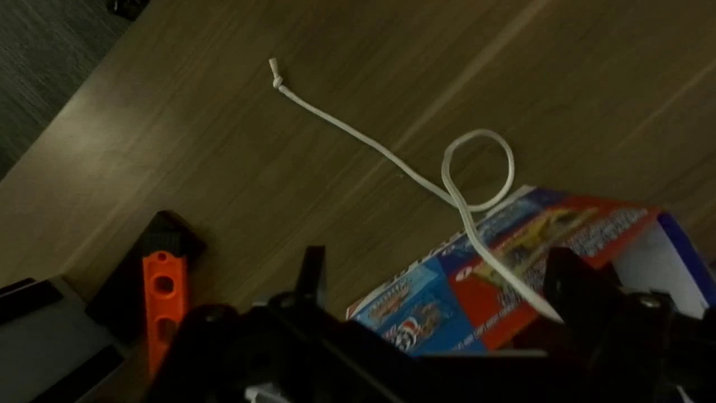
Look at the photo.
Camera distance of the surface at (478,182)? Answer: 0.439 m
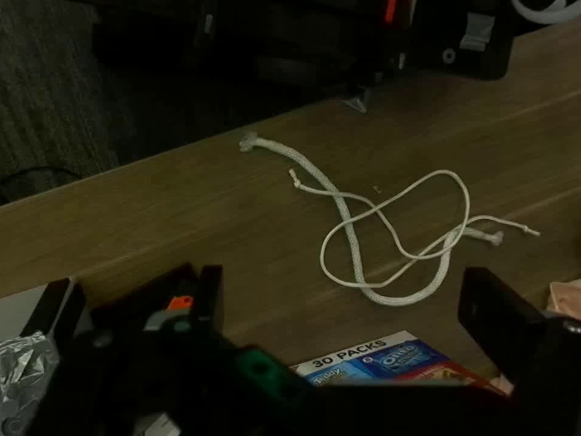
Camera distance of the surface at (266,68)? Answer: 1.234 m
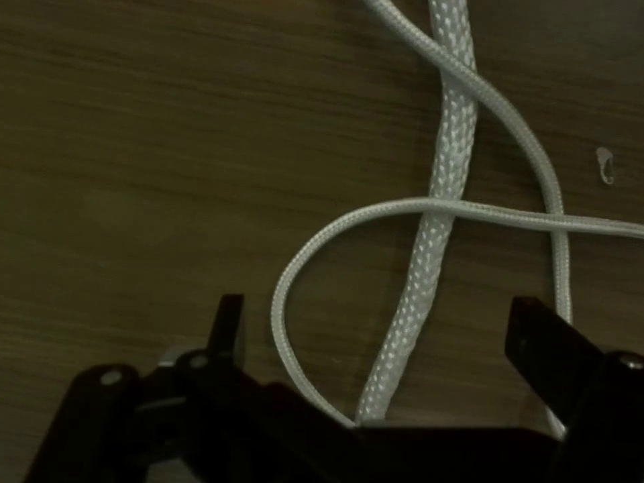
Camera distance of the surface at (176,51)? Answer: 0.195 m
